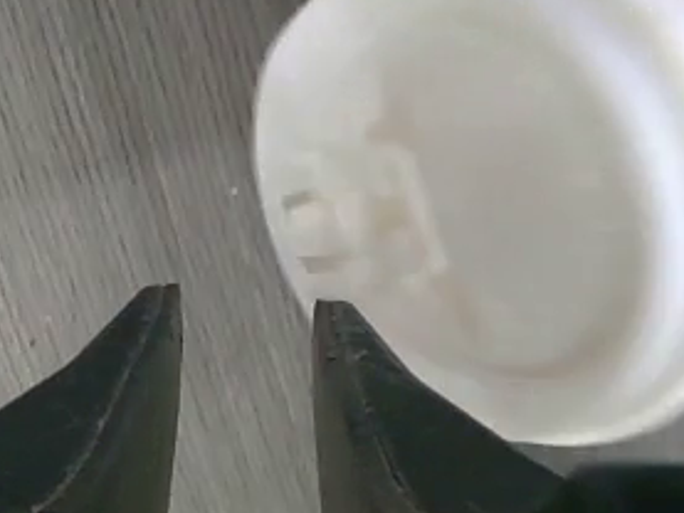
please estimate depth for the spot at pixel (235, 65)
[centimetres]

20.3 cm

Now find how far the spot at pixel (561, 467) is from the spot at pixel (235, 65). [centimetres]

15.2 cm

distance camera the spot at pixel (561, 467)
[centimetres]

28.1 cm

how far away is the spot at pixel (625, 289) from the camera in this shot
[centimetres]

12.9 cm

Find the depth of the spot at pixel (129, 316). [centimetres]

12.7 cm

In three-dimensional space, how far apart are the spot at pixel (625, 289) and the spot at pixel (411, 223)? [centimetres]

3.5 cm

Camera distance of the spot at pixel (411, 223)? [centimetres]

15.1 cm

